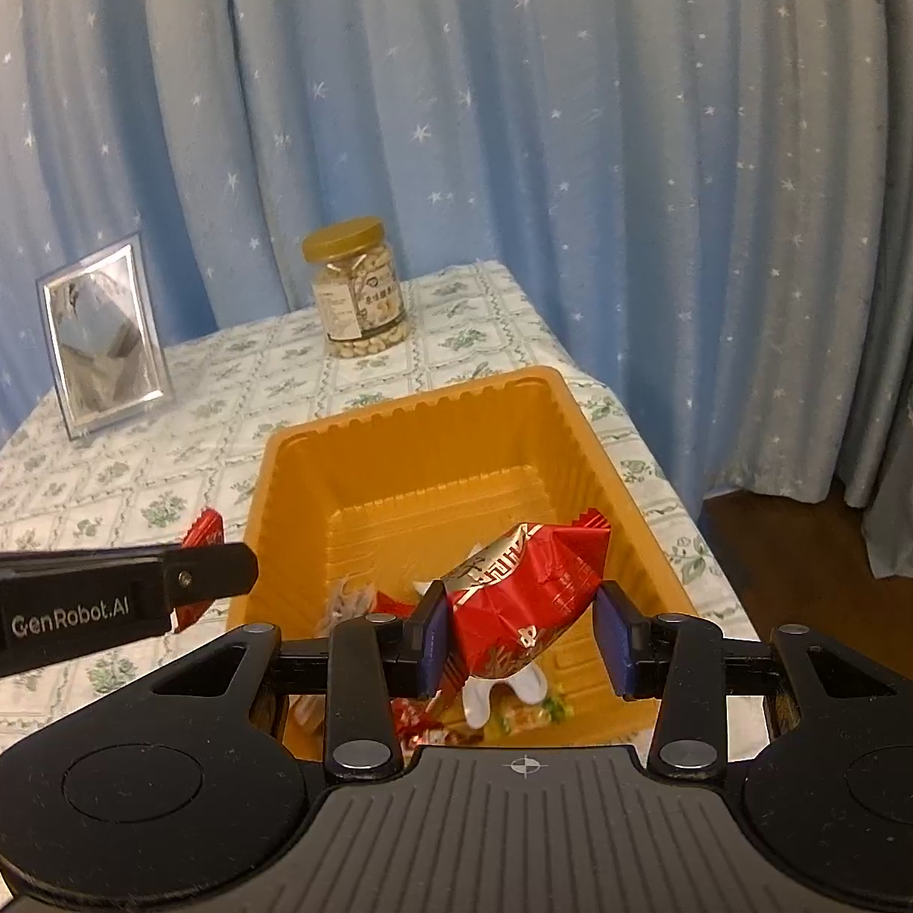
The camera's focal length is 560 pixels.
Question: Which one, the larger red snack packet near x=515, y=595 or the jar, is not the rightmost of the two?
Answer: the jar

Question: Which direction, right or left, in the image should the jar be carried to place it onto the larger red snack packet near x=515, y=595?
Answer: right

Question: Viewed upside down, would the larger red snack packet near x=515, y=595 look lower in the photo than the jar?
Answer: no

